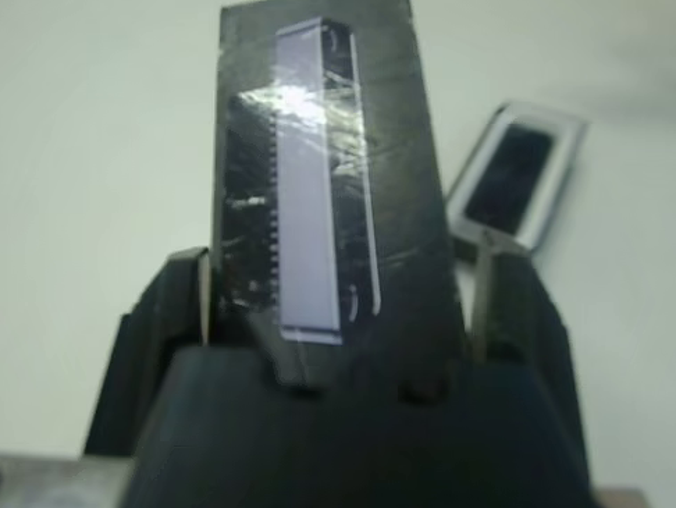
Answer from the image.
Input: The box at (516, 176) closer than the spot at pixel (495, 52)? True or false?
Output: True
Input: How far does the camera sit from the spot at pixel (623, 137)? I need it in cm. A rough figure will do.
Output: 27 cm, roughly.
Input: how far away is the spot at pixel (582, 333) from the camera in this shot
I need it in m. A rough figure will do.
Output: Depth: 0.19 m.
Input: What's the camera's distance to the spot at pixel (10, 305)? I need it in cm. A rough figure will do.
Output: Somewhere near 20 cm.
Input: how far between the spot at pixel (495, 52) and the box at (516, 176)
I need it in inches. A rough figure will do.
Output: roughly 6 in
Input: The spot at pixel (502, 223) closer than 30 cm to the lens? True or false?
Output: True
